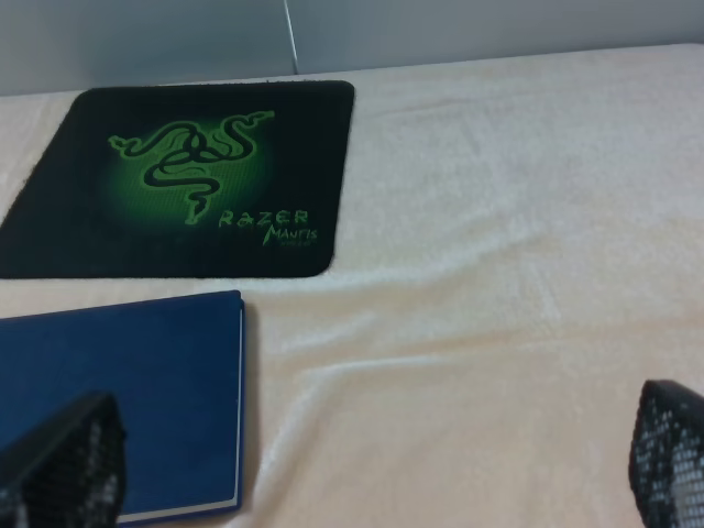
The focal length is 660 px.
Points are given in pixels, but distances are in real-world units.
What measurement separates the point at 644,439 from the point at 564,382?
0.31 meters

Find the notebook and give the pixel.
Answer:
[121,397]

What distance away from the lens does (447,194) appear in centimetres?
54.1

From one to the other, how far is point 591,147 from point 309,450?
35.3 cm

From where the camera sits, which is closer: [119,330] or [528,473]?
[528,473]

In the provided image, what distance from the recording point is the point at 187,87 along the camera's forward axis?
68.7 centimetres

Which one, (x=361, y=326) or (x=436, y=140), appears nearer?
(x=361, y=326)

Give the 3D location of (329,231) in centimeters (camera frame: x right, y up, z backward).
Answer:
(-1.6, 2.9, -52.2)

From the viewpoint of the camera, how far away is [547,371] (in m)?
0.42

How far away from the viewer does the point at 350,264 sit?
0.50m

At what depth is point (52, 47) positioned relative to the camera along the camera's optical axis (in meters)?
0.67

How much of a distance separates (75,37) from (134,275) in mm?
299

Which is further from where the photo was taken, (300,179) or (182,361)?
(300,179)

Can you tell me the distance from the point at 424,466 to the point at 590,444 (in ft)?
0.31

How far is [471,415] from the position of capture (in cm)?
40.1

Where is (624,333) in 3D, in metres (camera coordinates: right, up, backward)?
(0.177, -0.042, -0.431)

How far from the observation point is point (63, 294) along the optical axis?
50.2 cm

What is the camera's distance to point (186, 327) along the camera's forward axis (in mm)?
447
